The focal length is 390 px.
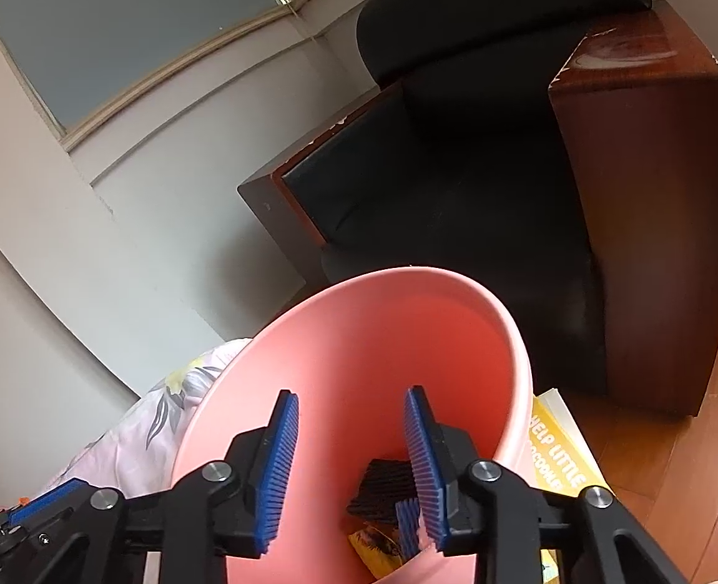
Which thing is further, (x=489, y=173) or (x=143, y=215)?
(x=143, y=215)

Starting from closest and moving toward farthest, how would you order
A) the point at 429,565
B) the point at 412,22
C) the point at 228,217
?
1. the point at 429,565
2. the point at 412,22
3. the point at 228,217

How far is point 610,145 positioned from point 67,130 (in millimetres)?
1241

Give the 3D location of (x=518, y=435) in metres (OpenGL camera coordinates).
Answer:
(0.058, -0.051, -0.124)

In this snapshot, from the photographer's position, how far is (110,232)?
0.770 m

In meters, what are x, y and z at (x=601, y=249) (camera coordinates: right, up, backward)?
(0.272, 0.049, -0.368)

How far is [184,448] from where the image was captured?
22.3 centimetres

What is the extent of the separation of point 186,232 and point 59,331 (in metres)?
0.504

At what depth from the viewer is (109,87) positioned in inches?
33.80

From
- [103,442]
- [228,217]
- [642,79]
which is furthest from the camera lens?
[228,217]

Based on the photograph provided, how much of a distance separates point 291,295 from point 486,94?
937mm

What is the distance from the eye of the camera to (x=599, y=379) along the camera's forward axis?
1.723 ft

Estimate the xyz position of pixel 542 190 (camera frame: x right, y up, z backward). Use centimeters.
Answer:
(28.4, 15.8, -53.4)

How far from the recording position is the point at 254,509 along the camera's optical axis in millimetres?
70

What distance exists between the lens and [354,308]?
28.0 cm

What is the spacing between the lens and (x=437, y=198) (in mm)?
689

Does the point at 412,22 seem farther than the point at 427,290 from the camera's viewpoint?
Yes

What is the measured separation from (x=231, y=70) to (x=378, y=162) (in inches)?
26.45

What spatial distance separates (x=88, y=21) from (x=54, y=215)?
0.691 metres

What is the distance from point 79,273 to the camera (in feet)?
2.407

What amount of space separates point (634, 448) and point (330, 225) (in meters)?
0.729

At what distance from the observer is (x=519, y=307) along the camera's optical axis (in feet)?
1.608

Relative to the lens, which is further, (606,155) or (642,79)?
(606,155)
